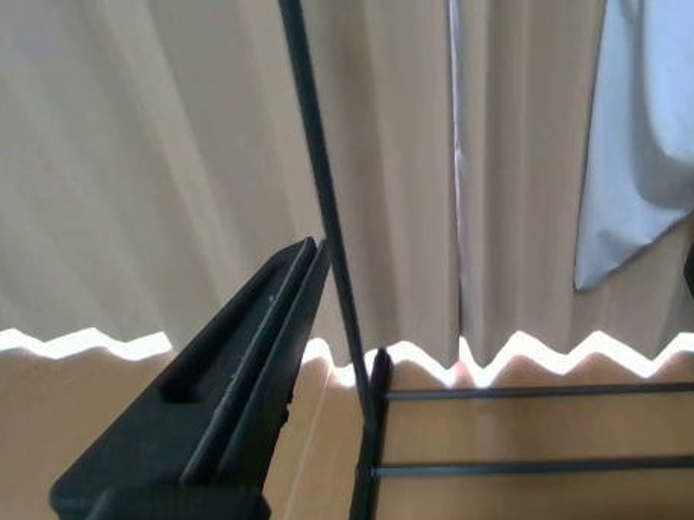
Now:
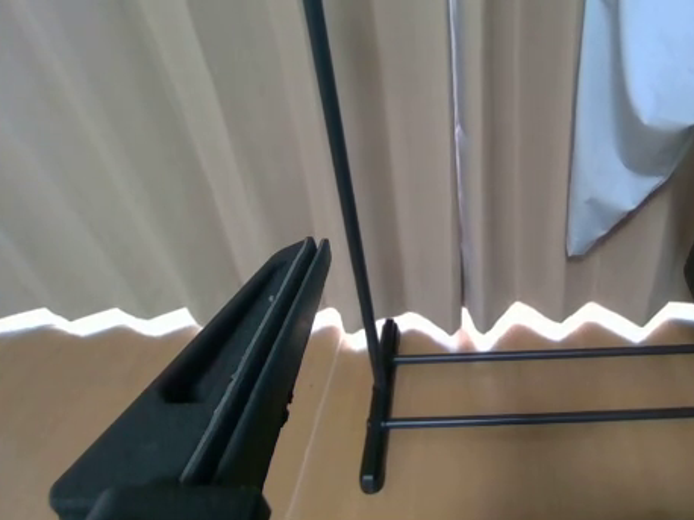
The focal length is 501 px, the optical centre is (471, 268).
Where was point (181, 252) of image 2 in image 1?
[158, 275]
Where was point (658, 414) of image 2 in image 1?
[670, 463]
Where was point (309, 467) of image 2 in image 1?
[290, 517]
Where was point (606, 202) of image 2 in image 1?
[620, 235]
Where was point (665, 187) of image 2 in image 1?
[685, 223]
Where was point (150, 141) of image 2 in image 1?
[122, 159]
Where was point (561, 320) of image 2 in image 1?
[566, 352]
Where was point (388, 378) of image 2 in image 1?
[379, 417]
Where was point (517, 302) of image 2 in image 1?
[519, 331]
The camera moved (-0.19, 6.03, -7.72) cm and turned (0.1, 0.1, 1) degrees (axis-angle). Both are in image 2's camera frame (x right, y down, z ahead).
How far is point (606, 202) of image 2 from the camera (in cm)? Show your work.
Same point in image 1: (620, 235)
Lens distortion: small
With the camera's turn undone = (620, 235) rotated by (-0.1, -0.1, -1) degrees = (618, 233)
Disparity in y = 233 - 202 = 31 px
Pixels from centre = 233 - 268 = -35 px
Depth = (focal length * move down - pixels from centre * move ahead) / disparity = (501 * 6.03 - (-35) * (-7.72)) / 31 = (3021.03 - 270.2) / 31 = 2750.83 / 31 = 88.7 cm
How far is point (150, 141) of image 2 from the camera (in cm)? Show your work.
Same point in image 1: (122, 159)
Lens distortion: small
With the camera's turn undone = (122, 159) rotated by (-0.1, -0.1, -1) degrees = (119, 166)
Disparity in x = 119 - 150 = -31 px
Pixels from centre = 119 - 471 = -352 px
Depth = (focal length * move right - pixels from centre * move ahead) / disparity = (501 * (-0.19) - (-352) * (-7.72)) / (-31) = (-95.19 - 2717.44) / (-31) = -2812.63 / (-31) = 90.7 cm
